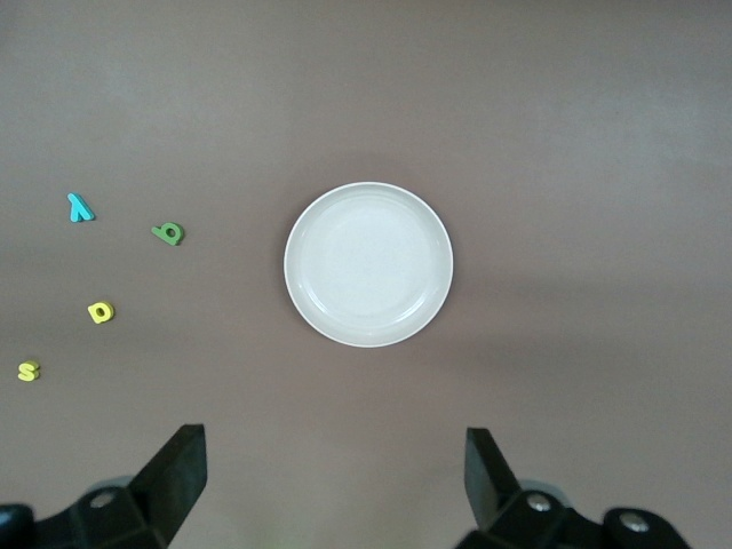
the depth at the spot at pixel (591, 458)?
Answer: around 23.7 in
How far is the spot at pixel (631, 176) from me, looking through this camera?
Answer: around 20.6 in
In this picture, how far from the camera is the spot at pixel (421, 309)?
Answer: around 21.3 in
